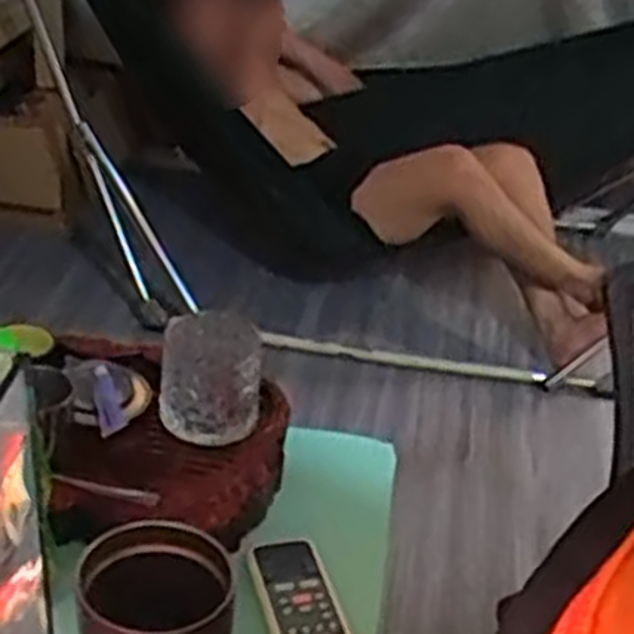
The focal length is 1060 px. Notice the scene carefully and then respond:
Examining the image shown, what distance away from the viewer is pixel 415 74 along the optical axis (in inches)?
112.22

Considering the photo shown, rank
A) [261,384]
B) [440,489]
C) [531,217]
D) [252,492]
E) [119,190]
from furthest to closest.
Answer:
[119,190] → [531,217] → [440,489] → [261,384] → [252,492]

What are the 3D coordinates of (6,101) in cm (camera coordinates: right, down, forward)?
(-81.5, -55.7, 282.9)

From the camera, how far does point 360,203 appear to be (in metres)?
2.331

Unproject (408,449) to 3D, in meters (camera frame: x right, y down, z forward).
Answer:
(0.189, 0.278, 2.195)

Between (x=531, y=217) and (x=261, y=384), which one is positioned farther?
(x=531, y=217)

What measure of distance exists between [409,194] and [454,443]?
21.52 inches

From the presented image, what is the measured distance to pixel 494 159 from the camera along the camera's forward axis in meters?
2.554

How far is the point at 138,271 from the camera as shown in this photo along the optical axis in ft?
8.522

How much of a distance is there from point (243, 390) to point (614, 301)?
0.311 meters

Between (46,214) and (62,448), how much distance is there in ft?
6.515

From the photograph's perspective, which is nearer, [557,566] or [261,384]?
[557,566]

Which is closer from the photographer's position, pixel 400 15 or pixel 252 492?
pixel 252 492

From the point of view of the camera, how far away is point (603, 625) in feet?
1.453

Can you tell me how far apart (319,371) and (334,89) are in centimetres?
88.3

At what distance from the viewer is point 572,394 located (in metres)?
2.366

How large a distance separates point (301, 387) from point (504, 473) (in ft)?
1.556

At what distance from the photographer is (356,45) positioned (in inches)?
113.00

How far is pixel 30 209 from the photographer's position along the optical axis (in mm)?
2682

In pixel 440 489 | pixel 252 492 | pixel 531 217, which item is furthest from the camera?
pixel 531 217

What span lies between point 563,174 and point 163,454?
2056 mm

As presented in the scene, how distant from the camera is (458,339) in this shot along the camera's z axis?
268.6cm

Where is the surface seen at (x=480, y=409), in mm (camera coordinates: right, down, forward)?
(354, 205, 2312)
